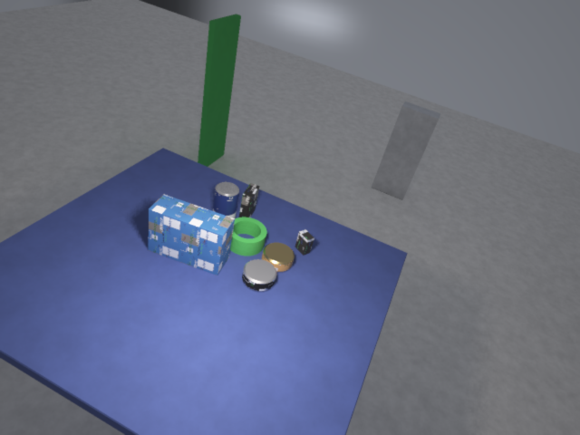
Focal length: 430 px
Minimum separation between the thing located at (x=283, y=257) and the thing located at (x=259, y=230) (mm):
12 mm
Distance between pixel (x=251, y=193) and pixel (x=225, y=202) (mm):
97 mm
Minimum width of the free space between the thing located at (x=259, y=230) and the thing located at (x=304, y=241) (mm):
89 mm
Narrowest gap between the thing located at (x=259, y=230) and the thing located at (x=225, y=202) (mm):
16 mm
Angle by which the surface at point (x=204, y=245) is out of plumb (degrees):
0 degrees
